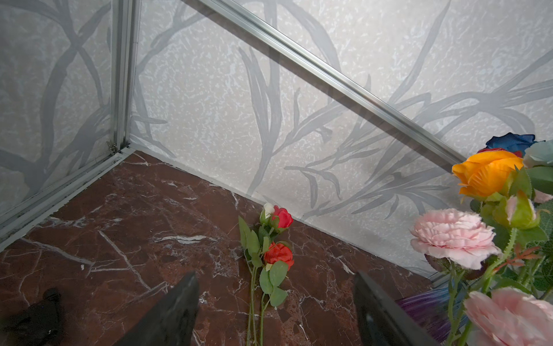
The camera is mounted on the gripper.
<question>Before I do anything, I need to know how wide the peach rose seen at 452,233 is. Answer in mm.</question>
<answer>It's about 48 mm across.</answer>
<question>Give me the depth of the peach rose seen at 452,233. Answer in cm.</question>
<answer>The peach rose seen at 452,233 sits about 19.7 cm away.</answer>
